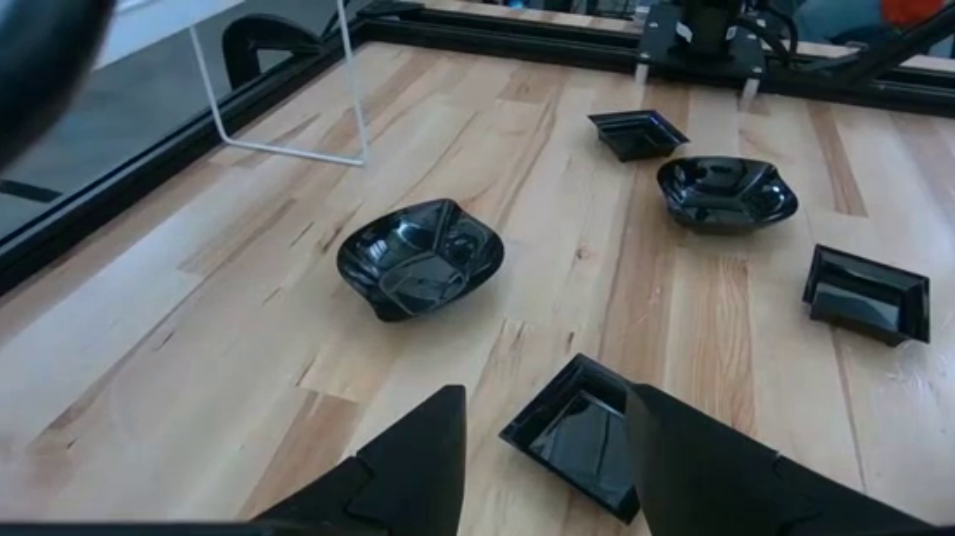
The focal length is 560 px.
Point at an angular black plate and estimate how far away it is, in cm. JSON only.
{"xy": [865, 296], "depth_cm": 31.8}
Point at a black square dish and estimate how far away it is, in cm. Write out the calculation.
Position in the image: (639, 132)
Edge pixels: (601, 139), (677, 130)
Apparent size = sqrt((677 - 601)**2 + (139 - 130)**2) = 77 px
Real size ~ 6.4 cm
Distance from the camera = focal length * real size / apparent size = 560 * 6.4 / 77 = 46.5 cm
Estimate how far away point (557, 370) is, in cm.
28.2
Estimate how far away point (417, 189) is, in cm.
40.3
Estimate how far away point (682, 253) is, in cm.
35.6
